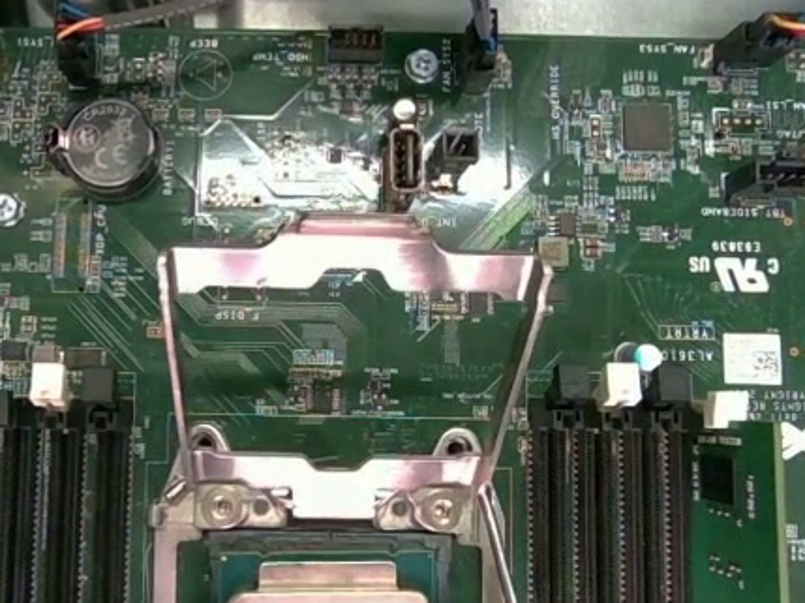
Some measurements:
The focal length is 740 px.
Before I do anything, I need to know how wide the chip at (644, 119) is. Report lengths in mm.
11 millimetres
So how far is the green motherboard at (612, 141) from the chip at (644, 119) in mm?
9 millimetres
